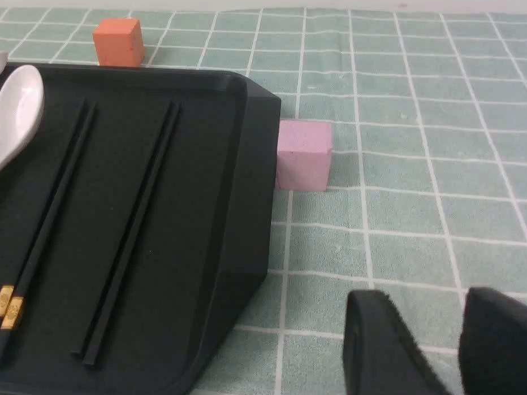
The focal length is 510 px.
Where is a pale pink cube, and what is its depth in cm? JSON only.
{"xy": [302, 156], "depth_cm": 35.0}
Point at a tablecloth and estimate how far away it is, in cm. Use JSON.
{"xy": [411, 179], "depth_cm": 37.6}
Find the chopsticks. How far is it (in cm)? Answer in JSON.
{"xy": [44, 219], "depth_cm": 35.1}
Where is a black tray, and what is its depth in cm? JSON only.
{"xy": [241, 179], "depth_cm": 33.2}
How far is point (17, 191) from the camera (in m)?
0.374
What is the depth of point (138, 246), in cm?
33.0
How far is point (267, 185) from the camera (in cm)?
32.7
